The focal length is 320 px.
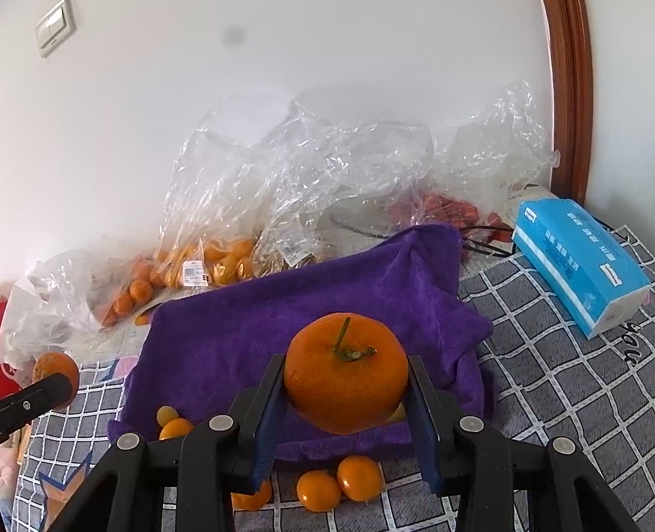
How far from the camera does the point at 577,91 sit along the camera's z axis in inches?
13.50

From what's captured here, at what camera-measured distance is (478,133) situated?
38.6 centimetres

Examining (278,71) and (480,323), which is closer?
(480,323)

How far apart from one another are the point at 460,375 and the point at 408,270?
0.135m

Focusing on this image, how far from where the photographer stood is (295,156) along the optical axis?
34.3 centimetres

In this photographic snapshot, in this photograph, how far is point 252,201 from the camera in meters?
0.419

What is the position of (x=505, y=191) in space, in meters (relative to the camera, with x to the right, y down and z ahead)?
(0.251, -0.110, 0.397)

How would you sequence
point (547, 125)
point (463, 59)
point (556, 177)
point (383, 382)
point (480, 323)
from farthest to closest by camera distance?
point (556, 177), point (547, 125), point (463, 59), point (480, 323), point (383, 382)

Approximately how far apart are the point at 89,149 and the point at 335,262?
460mm

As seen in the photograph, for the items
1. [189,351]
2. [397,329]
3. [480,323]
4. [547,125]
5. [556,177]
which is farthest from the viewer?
[556,177]

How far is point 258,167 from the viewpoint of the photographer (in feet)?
1.333

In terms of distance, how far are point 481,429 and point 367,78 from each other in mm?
445

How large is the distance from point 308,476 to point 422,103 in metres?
0.472

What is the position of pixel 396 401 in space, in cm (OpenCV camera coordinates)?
(2.2, 4.4, 9.6)

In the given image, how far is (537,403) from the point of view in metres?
0.197

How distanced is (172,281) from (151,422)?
241 millimetres

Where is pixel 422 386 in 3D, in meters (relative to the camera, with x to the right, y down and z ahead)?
(0.029, 0.037, 0.090)

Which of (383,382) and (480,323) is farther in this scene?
(480,323)

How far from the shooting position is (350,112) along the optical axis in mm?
419

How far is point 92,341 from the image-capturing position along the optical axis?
0.416 metres

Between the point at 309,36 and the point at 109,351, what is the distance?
0.528 metres

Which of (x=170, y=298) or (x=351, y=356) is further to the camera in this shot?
(x=170, y=298)

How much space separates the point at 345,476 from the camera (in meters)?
0.184
